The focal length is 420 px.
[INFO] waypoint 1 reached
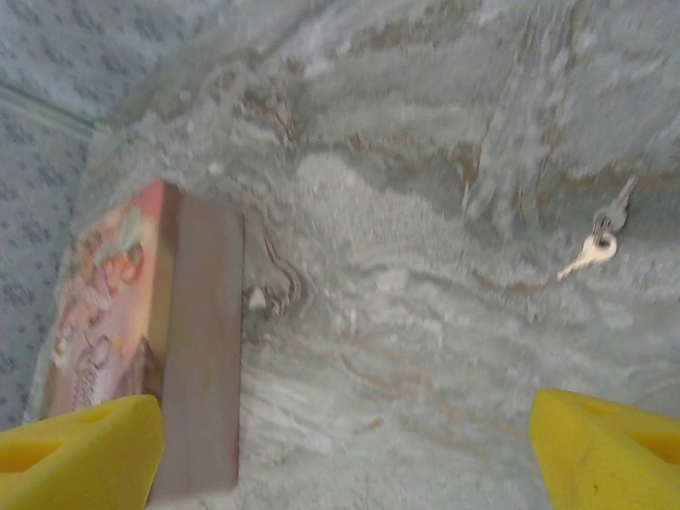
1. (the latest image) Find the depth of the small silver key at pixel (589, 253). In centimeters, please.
~20.1 cm
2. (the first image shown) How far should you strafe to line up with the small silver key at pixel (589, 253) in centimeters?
right by 12.0 cm
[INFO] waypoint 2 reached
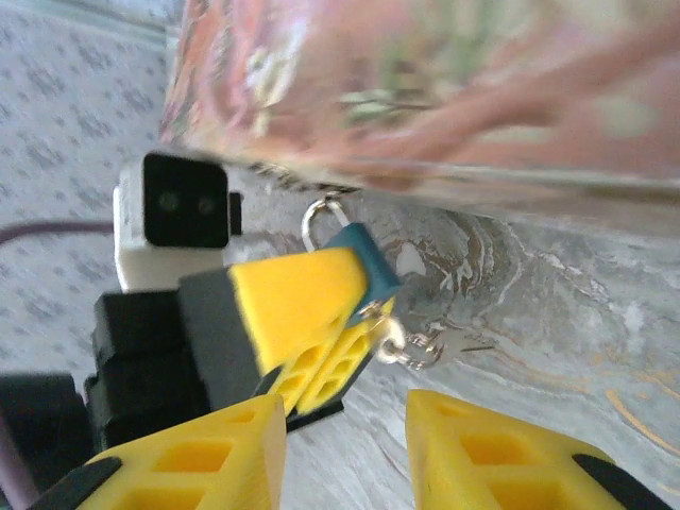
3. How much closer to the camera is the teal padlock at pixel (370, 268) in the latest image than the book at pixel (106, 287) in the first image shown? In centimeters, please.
22.0 cm
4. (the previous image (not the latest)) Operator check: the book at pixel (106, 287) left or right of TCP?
left
